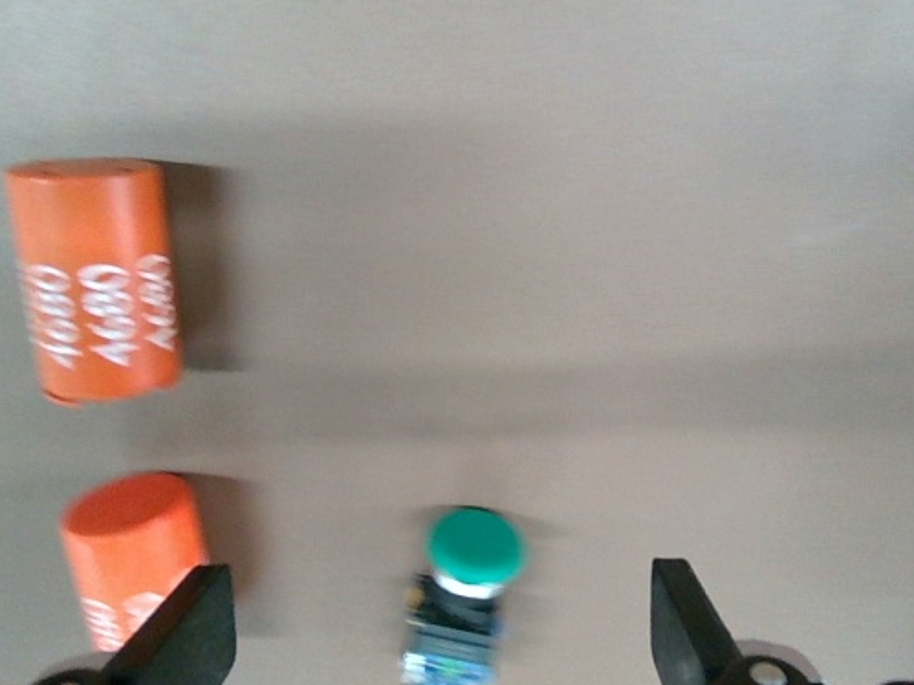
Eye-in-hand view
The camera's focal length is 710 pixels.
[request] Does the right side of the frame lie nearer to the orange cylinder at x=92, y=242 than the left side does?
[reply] No
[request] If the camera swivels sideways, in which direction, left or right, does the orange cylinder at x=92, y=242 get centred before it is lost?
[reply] Left
